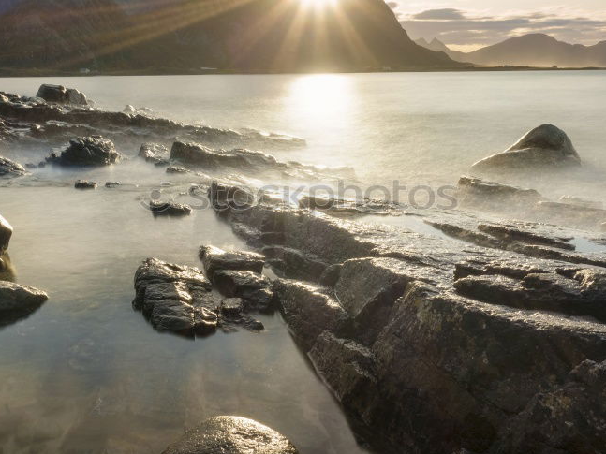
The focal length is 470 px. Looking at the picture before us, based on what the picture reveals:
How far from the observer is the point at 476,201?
19.4 m

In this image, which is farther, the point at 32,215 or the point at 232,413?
the point at 32,215

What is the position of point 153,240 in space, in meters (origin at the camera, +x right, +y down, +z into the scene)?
(-4.28, 0.36, 13.42)

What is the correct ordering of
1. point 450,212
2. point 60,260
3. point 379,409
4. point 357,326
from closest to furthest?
point 379,409 < point 357,326 < point 60,260 < point 450,212

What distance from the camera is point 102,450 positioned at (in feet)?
19.1

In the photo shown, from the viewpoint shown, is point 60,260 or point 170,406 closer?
point 170,406

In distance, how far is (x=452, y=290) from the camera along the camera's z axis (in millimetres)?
6718

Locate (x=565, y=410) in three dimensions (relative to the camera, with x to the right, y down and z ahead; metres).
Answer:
(2.55, 1.78, 4.71)

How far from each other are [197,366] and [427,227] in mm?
6909

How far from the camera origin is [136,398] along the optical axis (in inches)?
267

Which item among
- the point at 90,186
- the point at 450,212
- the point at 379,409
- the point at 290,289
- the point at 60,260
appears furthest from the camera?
the point at 90,186

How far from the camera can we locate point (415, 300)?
6.67 meters

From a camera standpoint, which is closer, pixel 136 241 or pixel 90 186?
pixel 136 241

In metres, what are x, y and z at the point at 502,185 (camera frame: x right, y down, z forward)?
(8.36, -1.75, 19.76)

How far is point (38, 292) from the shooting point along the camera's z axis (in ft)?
30.8

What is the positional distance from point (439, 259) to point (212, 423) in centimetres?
477

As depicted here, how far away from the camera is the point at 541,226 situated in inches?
444

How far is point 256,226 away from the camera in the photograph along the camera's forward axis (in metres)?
14.4

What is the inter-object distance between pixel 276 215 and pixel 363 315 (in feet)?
21.0

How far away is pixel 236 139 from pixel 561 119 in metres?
50.3

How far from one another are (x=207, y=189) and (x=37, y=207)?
657 centimetres

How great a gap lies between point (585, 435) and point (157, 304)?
274 inches

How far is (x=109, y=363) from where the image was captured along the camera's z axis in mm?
7507
